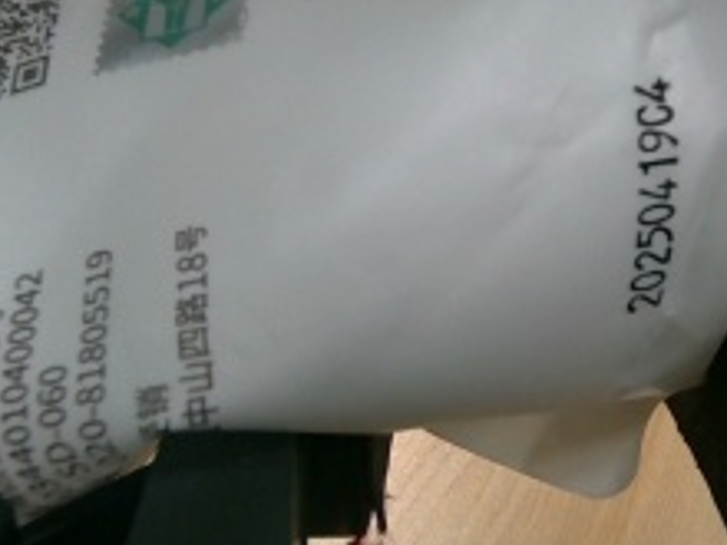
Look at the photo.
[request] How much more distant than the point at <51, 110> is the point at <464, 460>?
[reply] Around 129 millimetres deeper.
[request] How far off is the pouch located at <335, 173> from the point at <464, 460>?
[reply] I'd say 161 millimetres.
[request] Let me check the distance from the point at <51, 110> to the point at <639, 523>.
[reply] About 174 millimetres apart.
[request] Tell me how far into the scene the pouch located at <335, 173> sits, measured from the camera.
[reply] Close to 65 millimetres.
